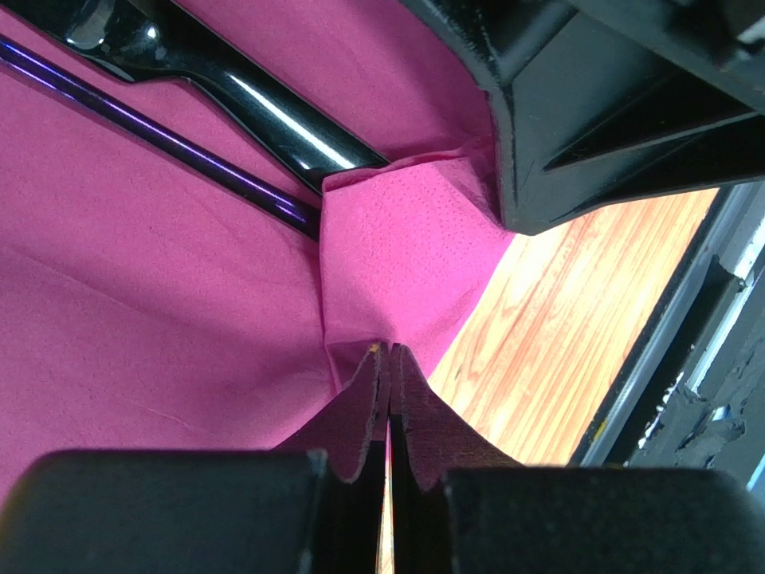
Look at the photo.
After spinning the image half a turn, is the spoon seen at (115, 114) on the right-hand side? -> Yes.
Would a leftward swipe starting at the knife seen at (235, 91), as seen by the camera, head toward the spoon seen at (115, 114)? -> Yes.
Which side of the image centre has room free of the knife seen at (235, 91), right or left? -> Right.
